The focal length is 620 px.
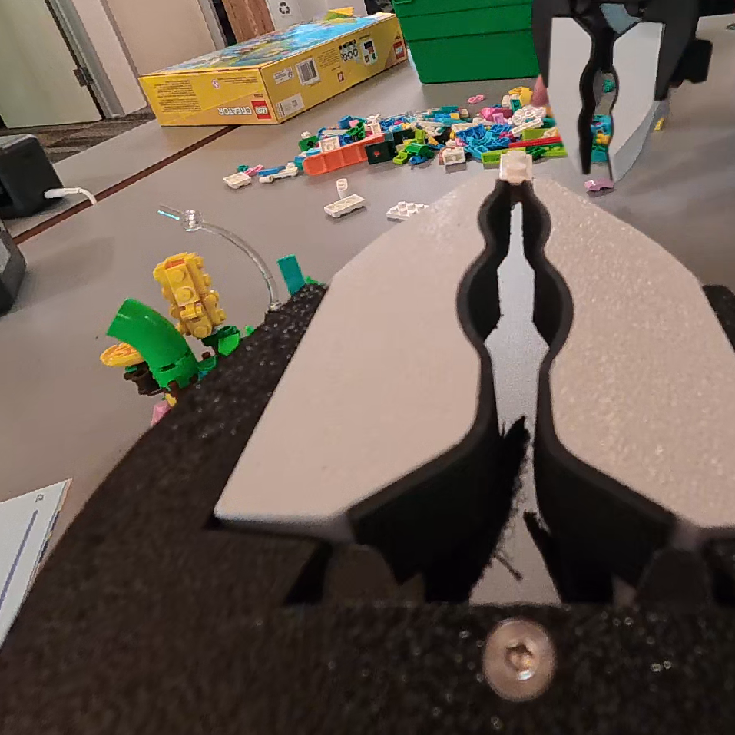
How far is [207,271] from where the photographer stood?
1.331 ft

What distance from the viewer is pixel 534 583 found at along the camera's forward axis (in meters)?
0.18

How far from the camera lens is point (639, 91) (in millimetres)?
290

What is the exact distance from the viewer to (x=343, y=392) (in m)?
0.08

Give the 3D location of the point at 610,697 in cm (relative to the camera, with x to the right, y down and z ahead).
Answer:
(1.9, 2.5, 5.1)

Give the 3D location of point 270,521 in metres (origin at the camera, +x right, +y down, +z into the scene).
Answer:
(-0.008, 0.015, 0.072)

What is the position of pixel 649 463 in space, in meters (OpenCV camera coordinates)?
(0.032, 0.011, 0.068)

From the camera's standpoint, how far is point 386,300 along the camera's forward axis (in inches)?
3.71

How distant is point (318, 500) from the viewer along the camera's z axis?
0.239 ft

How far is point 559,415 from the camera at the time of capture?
7.4 cm

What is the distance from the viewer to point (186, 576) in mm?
70

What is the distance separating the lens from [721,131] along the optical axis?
1.208ft
